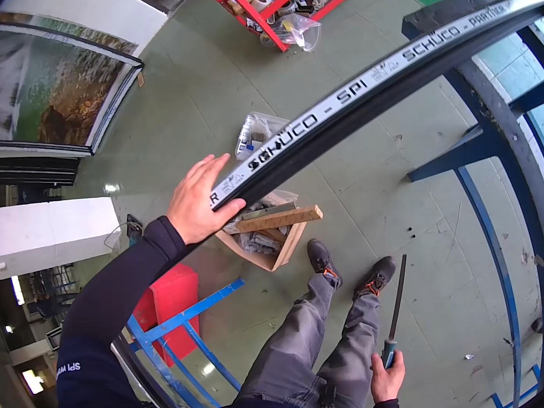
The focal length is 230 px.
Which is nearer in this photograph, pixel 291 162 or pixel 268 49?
pixel 291 162

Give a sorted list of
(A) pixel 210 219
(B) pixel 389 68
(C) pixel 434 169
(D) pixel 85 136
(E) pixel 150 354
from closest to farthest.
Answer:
(B) pixel 389 68 → (A) pixel 210 219 → (C) pixel 434 169 → (E) pixel 150 354 → (D) pixel 85 136

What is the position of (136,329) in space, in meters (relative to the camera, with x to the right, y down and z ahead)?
(-0.573, 0.510, 0.730)

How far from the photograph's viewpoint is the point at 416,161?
36.90 inches

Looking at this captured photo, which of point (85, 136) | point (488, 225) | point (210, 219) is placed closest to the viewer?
point (210, 219)

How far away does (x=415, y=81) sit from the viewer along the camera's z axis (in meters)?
0.257

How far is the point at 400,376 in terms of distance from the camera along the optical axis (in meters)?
0.325

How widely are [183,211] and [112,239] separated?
2.306 meters

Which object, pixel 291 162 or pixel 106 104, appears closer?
pixel 291 162

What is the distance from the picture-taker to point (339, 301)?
1.171 metres

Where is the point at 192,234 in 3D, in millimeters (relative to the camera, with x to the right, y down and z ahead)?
(-120, 45, 333)

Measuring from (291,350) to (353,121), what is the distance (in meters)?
0.605

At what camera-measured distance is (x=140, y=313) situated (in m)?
1.686

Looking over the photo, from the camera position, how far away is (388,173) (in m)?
1.012

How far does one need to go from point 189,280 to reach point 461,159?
162.4cm

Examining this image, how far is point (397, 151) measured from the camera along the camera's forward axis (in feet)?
3.201

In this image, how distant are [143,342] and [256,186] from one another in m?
0.855

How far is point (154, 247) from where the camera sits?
304 millimetres

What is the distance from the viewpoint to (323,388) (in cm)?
44.0

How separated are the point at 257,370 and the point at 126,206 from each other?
2070mm

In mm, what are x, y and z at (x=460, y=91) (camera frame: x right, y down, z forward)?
(321, -201, 264)

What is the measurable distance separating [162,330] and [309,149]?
989mm

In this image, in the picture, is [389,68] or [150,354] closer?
[389,68]
